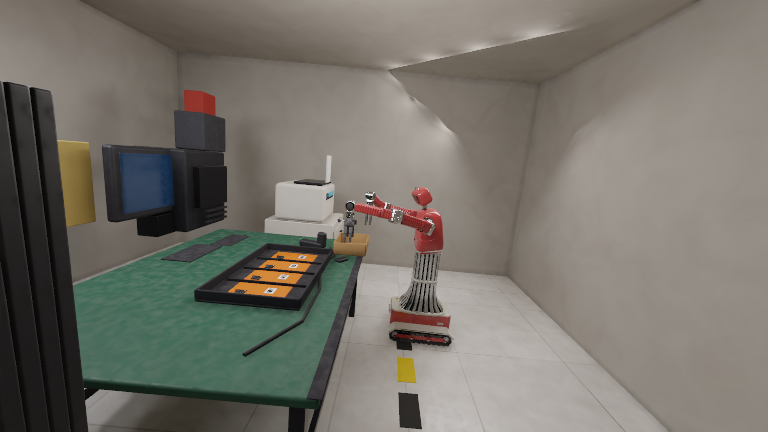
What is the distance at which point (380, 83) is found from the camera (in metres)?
3.894

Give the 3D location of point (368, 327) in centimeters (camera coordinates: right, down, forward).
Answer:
(-14.2, 102.3, 267.3)

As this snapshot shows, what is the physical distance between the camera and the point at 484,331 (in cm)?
278.2

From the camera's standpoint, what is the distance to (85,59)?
9.043ft

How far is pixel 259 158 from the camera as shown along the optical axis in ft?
13.447

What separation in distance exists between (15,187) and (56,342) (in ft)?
0.824

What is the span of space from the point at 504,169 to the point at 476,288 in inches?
66.28

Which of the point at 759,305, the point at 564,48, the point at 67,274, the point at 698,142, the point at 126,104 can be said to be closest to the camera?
the point at 67,274

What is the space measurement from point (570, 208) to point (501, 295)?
132.8 centimetres

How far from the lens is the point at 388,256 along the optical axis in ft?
14.161

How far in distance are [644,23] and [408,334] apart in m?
3.049

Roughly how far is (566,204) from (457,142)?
5.194ft

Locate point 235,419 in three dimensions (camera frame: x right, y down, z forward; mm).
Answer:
(-836, 1146, 1641)

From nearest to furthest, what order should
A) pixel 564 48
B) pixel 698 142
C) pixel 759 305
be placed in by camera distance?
pixel 759 305 < pixel 698 142 < pixel 564 48

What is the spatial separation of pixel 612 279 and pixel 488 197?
6.436ft

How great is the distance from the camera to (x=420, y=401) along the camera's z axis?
1.884m

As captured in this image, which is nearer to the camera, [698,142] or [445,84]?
[698,142]

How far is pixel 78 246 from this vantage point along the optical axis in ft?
9.342

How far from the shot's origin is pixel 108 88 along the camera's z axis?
3.002m

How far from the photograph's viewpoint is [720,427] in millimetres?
1563

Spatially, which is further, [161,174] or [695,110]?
[161,174]

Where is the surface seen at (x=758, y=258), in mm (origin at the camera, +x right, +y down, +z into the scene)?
(1889, 214, 1469)

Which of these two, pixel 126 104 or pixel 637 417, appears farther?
pixel 126 104
